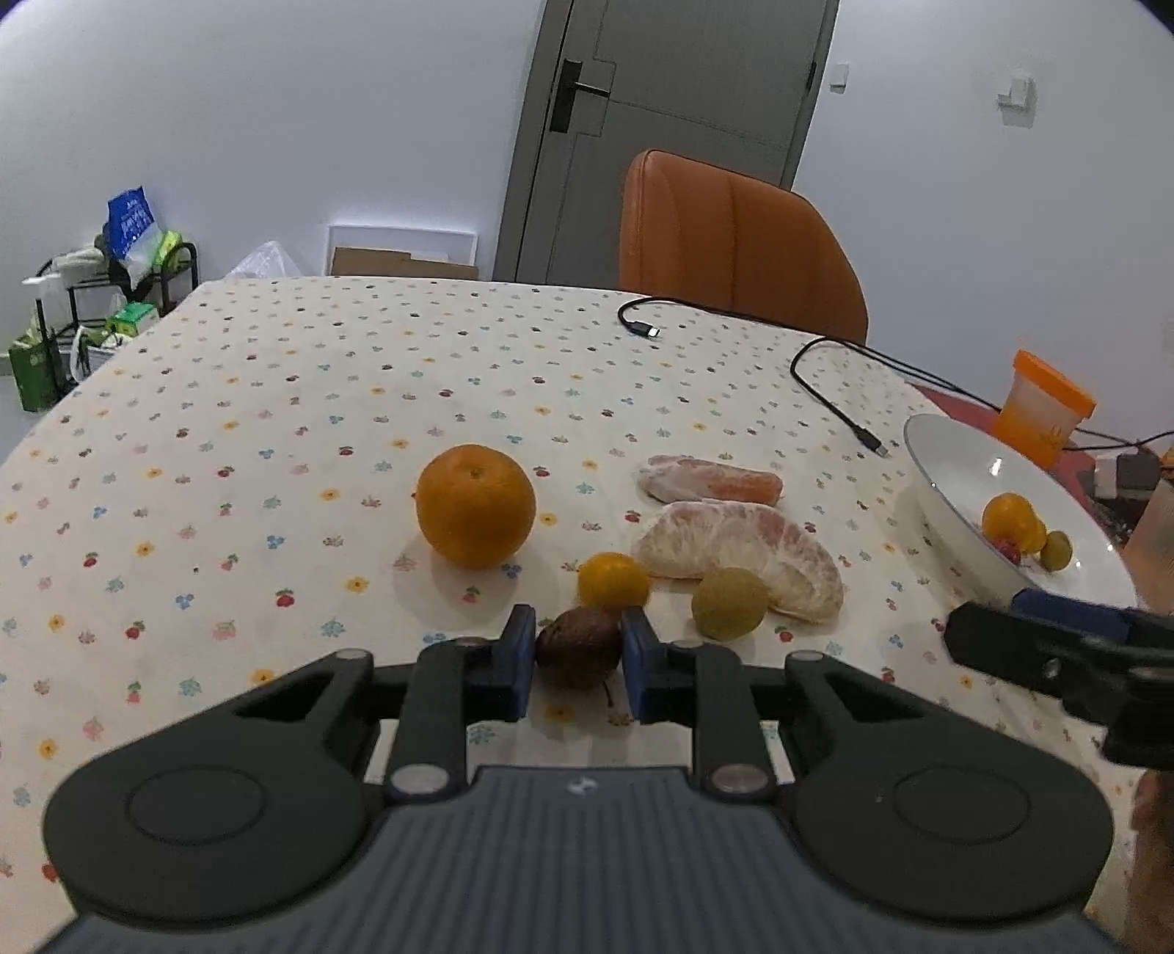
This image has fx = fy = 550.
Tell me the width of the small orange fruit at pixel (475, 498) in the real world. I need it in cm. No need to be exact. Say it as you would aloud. four centimetres
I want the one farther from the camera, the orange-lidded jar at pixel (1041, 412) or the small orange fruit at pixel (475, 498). the orange-lidded jar
